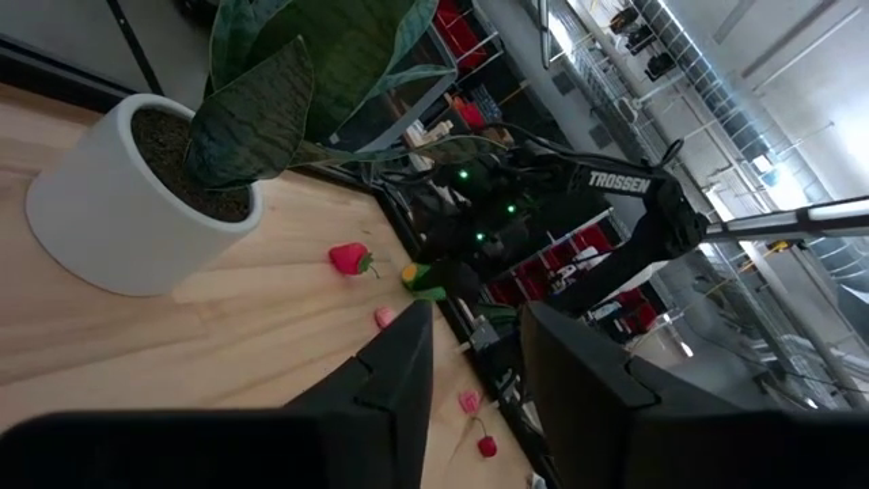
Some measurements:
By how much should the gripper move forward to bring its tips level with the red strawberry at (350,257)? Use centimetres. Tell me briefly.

Still 37.8 cm.

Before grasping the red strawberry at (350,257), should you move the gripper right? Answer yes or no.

No.

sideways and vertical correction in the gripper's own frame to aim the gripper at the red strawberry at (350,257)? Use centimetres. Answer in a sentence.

Move 11.2 cm left and 12.8 cm down.

